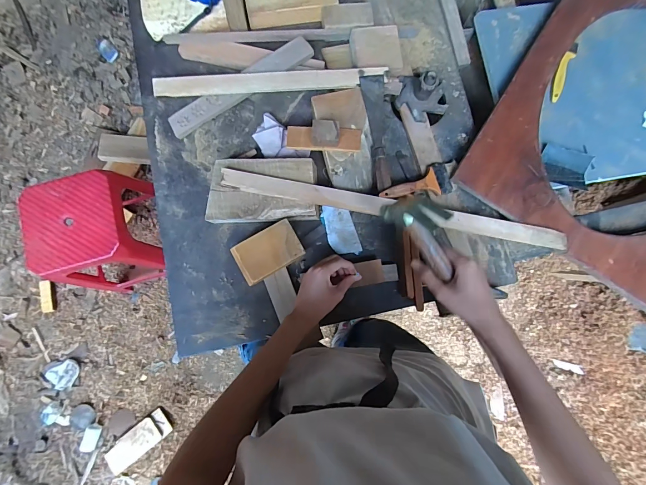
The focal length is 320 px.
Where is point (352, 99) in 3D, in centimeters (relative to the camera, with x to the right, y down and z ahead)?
(5.7, -27.2, 60.5)

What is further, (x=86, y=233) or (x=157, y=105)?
(x=86, y=233)

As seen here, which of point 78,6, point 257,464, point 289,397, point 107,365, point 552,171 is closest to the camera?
point 257,464

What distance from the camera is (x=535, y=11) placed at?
69.4 cm

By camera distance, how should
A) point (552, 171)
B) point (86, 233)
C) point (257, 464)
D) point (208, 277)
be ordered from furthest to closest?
point (86, 233) > point (552, 171) > point (208, 277) > point (257, 464)

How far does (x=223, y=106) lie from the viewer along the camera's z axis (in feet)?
2.014

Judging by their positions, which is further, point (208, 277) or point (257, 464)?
point (208, 277)

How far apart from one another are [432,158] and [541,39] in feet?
1.128

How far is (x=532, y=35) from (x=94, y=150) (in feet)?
5.111

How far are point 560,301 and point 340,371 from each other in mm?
1064

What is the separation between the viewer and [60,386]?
1.248 metres

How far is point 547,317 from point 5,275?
2117mm

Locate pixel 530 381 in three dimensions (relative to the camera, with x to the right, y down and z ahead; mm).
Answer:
(235, 158, 362)

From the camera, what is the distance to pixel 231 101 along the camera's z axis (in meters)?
0.613

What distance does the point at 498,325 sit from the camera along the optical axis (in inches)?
15.28

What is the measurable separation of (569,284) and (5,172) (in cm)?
233.0

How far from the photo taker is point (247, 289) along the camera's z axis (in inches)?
23.23

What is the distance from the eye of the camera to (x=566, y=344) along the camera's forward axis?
3.685ft

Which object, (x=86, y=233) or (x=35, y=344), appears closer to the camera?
(x=86, y=233)

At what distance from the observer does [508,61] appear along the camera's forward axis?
0.676 metres

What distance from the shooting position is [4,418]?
49.46 inches

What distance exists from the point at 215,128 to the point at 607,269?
2.648 feet

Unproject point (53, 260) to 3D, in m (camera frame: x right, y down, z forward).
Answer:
(-0.745, 0.050, 0.879)
